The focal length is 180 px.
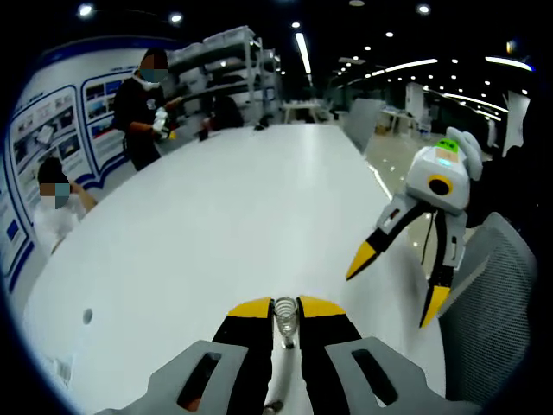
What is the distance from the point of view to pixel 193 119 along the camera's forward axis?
1868 mm

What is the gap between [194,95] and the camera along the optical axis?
1800 millimetres

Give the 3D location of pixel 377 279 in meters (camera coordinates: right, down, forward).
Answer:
(0.144, 0.100, 0.231)

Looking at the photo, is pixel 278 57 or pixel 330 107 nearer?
pixel 278 57

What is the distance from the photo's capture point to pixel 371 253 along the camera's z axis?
18.0cm

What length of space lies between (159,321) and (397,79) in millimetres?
6640

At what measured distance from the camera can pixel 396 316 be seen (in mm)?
178

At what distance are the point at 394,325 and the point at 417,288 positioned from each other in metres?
0.077

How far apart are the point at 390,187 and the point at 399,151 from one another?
195.4cm

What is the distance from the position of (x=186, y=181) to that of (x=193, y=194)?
0.129 meters

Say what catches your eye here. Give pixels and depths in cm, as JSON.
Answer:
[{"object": "spring", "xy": [283, 314], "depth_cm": 10.9}]

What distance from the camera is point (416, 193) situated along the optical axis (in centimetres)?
16.1

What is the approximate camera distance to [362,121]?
0.941 m

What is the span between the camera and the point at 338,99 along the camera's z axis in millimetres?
4230

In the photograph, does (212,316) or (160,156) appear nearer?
(212,316)

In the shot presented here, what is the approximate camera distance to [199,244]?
12.77 inches

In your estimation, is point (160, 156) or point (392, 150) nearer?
point (160, 156)

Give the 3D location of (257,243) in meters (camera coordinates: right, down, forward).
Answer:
(-0.041, 0.056, 0.319)
